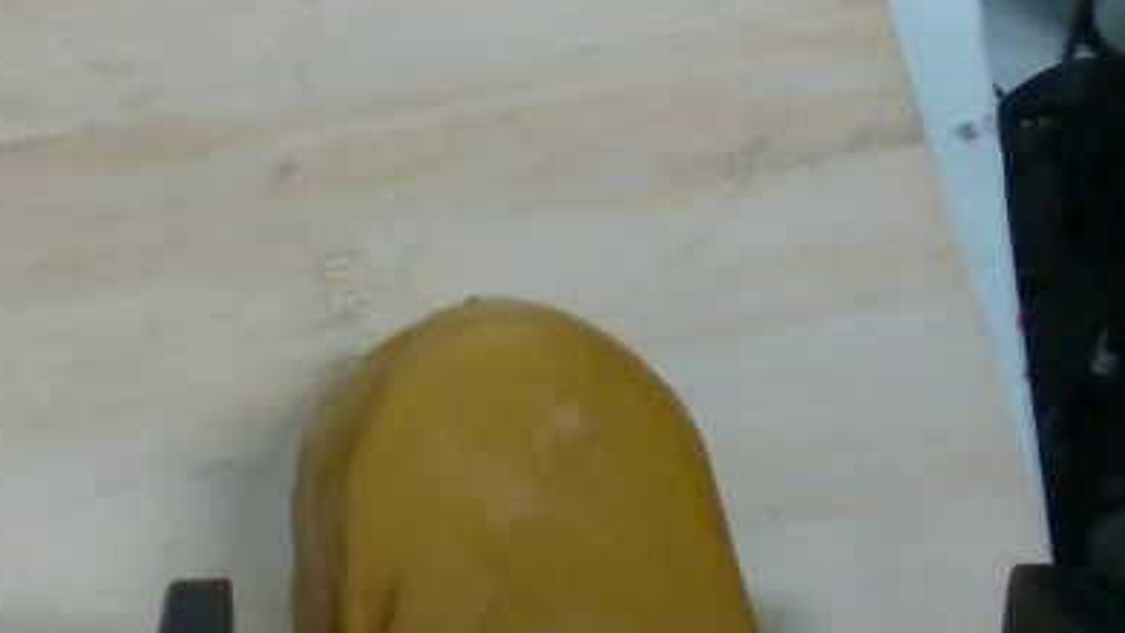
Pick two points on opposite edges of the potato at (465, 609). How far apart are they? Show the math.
True size ≈ 4.9 cm
Opposite edges: (294, 627), (743, 581)
Size in the image = √((743 - 294)² + (627 - 581)²) = 451 px
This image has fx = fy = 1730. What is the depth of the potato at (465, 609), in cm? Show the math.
Distance = focal length · true size / size in the image = 1730 · 4.9 / 451 = 18.8 cm
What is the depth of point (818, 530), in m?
0.227
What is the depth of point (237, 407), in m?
0.228
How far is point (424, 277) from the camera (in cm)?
23.4
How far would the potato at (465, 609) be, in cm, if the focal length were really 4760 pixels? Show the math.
Distance = focal length · true size / size in the image = 4760 · 4.9 / 451 = 51.7 cm
